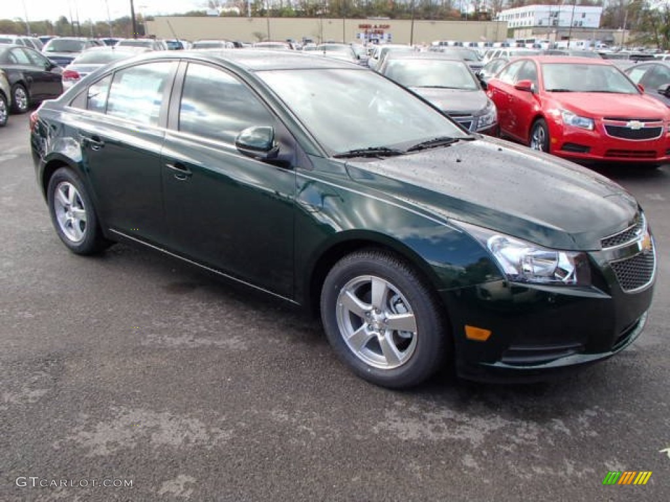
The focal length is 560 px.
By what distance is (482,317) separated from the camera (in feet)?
8.21

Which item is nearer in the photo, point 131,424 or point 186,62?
point 131,424

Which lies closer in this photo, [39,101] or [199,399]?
[199,399]

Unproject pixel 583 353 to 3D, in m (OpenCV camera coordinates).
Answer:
(1.15, 0.48, 2.59)

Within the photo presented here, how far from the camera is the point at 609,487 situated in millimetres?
2283

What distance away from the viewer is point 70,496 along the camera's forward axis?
2203mm

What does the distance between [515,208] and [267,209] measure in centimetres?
133

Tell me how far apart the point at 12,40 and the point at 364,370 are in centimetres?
2819

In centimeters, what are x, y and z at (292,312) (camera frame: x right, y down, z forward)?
(-28, 41, 368)

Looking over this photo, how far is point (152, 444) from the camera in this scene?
250cm

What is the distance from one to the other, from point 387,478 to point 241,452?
642 millimetres

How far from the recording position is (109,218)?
13.8 ft

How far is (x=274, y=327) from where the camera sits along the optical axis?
358cm

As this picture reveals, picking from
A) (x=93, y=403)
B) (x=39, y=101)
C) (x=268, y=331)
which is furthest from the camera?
(x=39, y=101)

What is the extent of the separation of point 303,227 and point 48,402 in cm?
155

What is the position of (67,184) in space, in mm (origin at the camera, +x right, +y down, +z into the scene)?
(-2177, -540, 4543)

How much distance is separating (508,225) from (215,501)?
1700 millimetres

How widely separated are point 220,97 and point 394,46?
17674 millimetres

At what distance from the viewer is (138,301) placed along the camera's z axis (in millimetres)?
3916

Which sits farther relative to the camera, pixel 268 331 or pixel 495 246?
pixel 268 331

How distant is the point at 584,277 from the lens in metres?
2.50

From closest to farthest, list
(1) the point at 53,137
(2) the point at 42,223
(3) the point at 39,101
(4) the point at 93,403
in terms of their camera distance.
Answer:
(4) the point at 93,403 → (1) the point at 53,137 → (2) the point at 42,223 → (3) the point at 39,101

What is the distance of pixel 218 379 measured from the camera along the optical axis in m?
2.99
